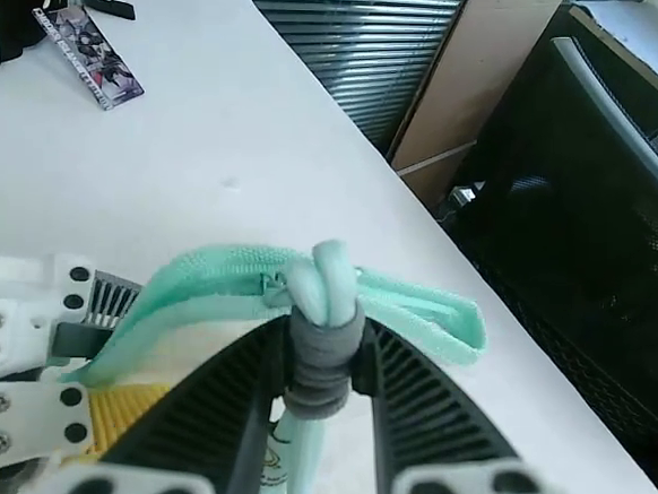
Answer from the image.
[request] Distance of the small printed card located at (89,60) from the lens? A rough figure will do.
[reply] 0.48 m
[request] From the point at (169,102), how far is the small printed card located at (89,60)? A rough figure will do.
[reply] 0.08 m
[request] From this vantage point, how far off is the point at (422,178)? A rough figure will do.
[reply] 1.56 m
[request] Say the depth of the point at (88,70). A rough figure will do.
[reply] 0.47 m
[request] Please determine how far apart the point at (230,129) and the point at (88,68) are. A rough figure will do.
[reply] 0.14 m
